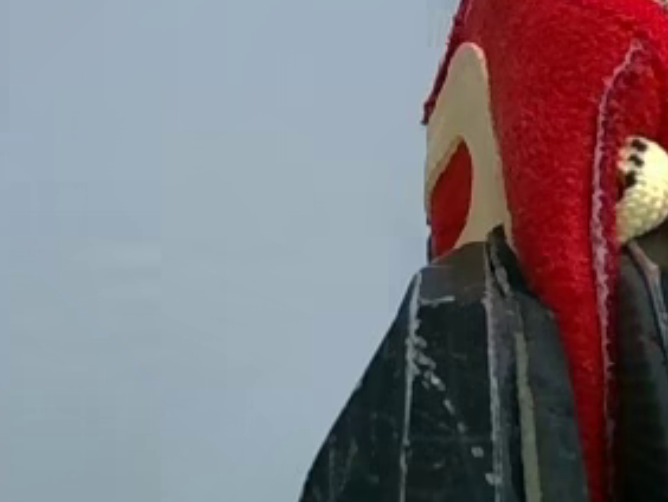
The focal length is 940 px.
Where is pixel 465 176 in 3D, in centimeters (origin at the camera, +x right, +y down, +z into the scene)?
(1.5, -0.9, 10.4)

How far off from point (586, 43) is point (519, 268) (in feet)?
0.073

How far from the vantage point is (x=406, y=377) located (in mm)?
69

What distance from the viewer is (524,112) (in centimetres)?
8.6

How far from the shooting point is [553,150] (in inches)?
3.19

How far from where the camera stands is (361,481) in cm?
6.5

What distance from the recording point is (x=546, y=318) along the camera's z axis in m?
0.073

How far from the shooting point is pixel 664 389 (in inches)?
2.52

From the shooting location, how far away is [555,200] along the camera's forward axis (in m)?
0.079

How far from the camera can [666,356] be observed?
6.6cm

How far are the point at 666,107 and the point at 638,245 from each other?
0.047 feet

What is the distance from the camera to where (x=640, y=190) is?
78 millimetres

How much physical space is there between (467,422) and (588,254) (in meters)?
0.020

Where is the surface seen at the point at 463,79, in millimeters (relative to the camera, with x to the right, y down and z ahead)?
(15, -20, 106)

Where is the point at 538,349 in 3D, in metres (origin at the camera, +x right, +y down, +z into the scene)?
(0.015, 0.007, 0.070)
